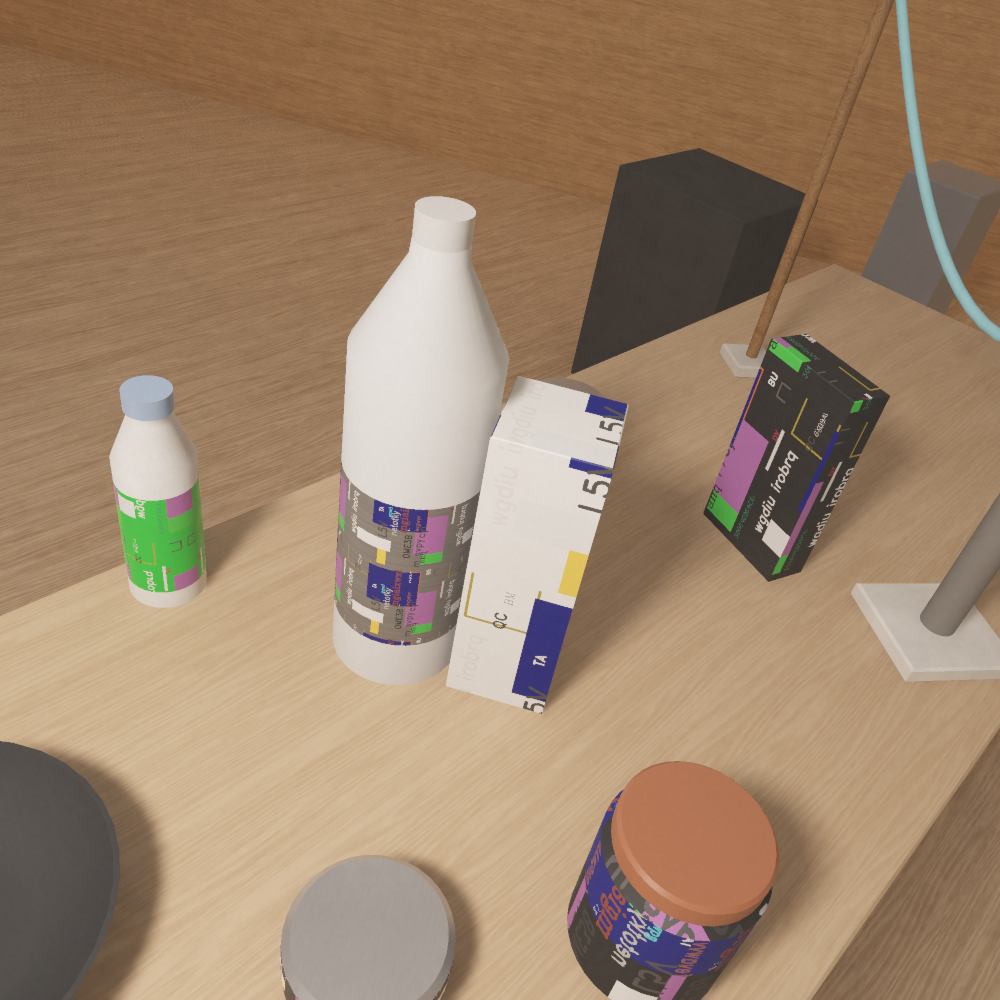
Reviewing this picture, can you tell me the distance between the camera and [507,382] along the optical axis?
2274mm

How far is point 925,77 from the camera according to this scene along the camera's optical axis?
2823 millimetres

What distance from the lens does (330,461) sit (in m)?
1.92

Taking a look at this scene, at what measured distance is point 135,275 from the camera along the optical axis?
240.5cm

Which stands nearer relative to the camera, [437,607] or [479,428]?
[479,428]

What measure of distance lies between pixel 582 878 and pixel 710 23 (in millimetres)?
3083

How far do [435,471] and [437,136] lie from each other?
323.0 cm

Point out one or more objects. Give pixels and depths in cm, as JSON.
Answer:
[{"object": "jar", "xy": [671, 884], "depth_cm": 39.9}]

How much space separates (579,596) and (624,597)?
0.119ft

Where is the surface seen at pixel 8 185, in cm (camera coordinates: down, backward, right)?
(-95.5, -270.8, -149.2)

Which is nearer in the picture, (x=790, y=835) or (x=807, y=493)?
(x=790, y=835)

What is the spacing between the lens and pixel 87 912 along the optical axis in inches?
17.11

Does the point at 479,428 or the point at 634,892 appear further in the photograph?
the point at 479,428

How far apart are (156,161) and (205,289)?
92.4 centimetres

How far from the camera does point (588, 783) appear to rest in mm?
561

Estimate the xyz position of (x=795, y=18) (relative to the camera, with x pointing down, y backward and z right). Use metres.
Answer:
(-1.531, -2.837, 0.940)

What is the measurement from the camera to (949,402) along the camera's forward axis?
1027 millimetres

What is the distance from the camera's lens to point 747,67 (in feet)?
9.70
